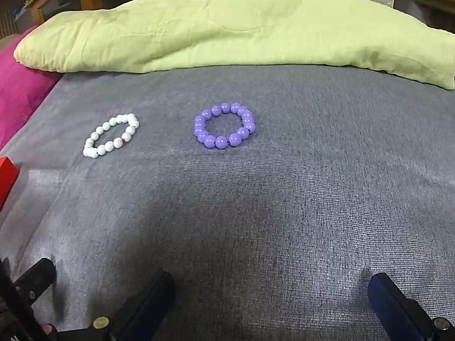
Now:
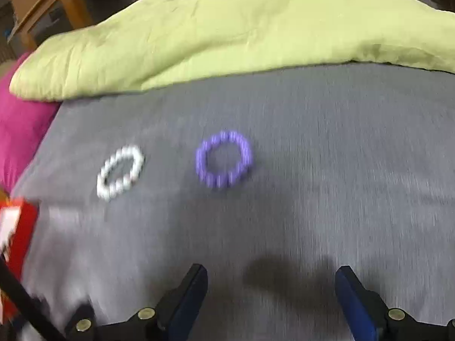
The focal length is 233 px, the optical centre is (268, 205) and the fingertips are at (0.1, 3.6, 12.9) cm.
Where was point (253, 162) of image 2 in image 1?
[255, 129]
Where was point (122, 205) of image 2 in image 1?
[108, 165]
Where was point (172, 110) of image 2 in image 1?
[172, 88]
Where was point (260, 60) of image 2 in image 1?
[264, 54]
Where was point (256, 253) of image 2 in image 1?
[254, 212]
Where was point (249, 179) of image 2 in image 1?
[249, 144]
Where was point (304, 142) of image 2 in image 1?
[305, 121]
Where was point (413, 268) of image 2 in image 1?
[418, 240]
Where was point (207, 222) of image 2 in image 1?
[201, 180]
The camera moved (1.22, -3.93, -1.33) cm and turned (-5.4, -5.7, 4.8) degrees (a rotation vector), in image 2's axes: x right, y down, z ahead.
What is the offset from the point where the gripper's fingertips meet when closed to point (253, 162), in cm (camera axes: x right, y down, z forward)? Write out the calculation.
In image 1: (255, 129)
Lens distortion: small
Without the rotation = (255, 129) rotated by (5.4, 5.7, -4.8) degrees = (271, 104)
Parallax in y = 104 - 162 = -58 px
Pixels from centre = 104 - 205 = -101 px
Depth = (focal length * move down - pixels from centre * move ahead) / parallax = (233 * (-3.93) - (-101) * (-1.33)) / (-58) = (-915.69 - 134.33) / (-58) = -1050.02 / (-58) = 18.1 cm
Right of the camera = (x - centre x) * depth / focal length = (253 - 268) * 18.1 / 233 = -1.2 cm
Down from the camera = (y - centre y) * depth / focal length = (162 - 205) * 18.1 / 233 = -3.3 cm
Offset = (right, down, depth) - fingertips = (-1.2, -3.3, 18.1) - (0.1, 3.6, 12.9) = (-1.3, -6.9, 5.2) cm
Would the fingertips close on that exact spot? no
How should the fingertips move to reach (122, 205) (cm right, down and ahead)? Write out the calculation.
In image 1: (108, 165)
Lens distortion: too large to triangulate
Estimated depth ~ 18.5 cm
Right of the camera ~ -13.6 cm
Down from the camera ~ -0.1 cm
Offset = (right, down, depth) - fingertips = (-13.6, -0.1, 18.5) - (0.1, 3.6, 12.9) = (-13.7, -3.7, 5.6) cm
Would the fingertips close on that exact spot? no
